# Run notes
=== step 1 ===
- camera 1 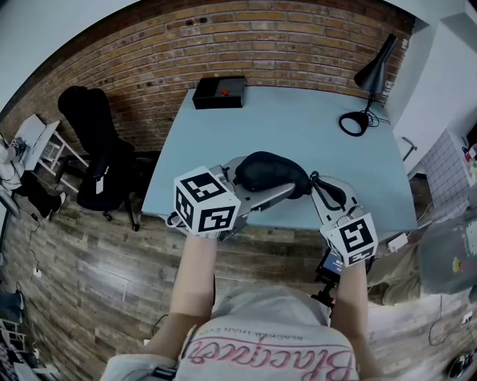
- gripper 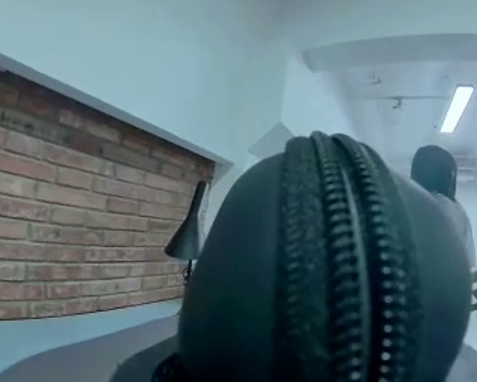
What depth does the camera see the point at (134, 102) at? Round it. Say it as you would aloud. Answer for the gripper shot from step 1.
seventy-five centimetres
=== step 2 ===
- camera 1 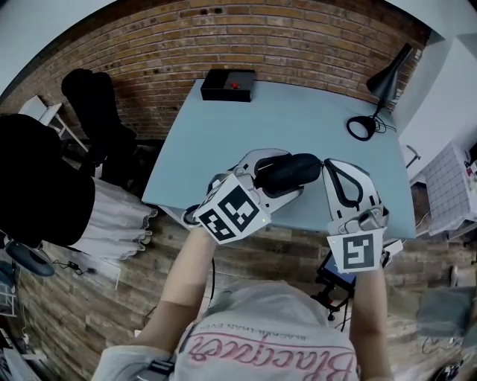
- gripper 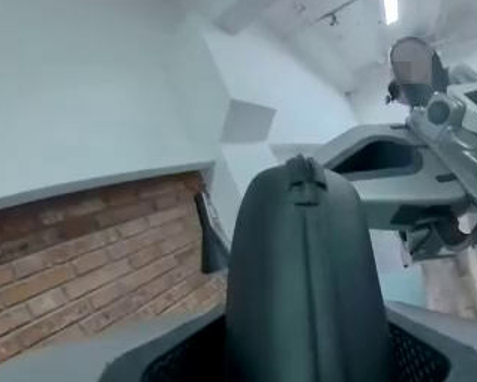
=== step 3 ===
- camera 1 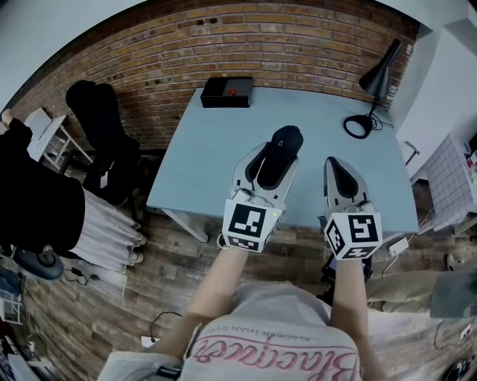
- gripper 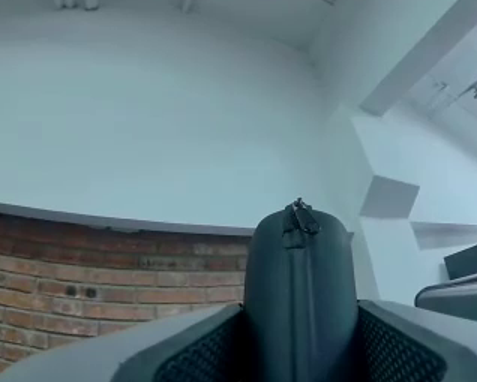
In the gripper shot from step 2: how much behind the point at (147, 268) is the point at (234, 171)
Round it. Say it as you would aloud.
twenty-eight centimetres
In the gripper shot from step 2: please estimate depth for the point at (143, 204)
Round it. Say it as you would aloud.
ninety-eight centimetres
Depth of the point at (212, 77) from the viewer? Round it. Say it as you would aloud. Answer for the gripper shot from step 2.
one hundred sixteen centimetres
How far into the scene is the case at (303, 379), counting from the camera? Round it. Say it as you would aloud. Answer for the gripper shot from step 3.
seven centimetres
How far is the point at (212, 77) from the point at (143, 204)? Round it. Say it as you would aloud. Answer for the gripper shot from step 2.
seventy-three centimetres
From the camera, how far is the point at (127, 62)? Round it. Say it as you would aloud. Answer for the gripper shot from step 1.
seventy-one centimetres
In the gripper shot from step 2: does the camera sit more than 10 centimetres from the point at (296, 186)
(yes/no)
no
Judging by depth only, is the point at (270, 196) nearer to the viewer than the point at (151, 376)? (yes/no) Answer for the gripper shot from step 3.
no
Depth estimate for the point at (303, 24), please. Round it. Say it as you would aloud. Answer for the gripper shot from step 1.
one hundred twenty-one centimetres
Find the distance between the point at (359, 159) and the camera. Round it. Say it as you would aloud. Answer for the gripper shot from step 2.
fifteen centimetres
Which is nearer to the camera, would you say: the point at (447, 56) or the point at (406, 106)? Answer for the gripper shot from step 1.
the point at (447, 56)
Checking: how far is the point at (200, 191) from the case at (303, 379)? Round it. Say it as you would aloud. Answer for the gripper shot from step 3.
eighty-eight centimetres
